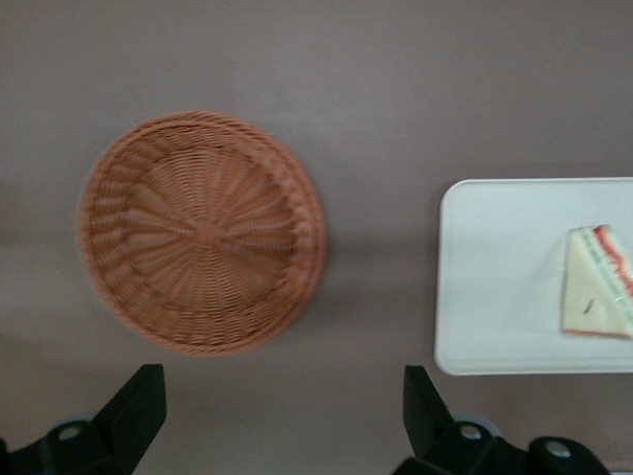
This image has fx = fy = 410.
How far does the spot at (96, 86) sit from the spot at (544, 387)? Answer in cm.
About 71.6 cm apart.

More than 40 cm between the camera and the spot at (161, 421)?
No.

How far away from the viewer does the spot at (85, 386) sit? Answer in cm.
It's about 57.4 cm away.

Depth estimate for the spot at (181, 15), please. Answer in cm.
It's roughly 48.6 cm from the lens.

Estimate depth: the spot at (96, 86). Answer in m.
It's 0.501 m away.

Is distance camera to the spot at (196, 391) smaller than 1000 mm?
Yes.

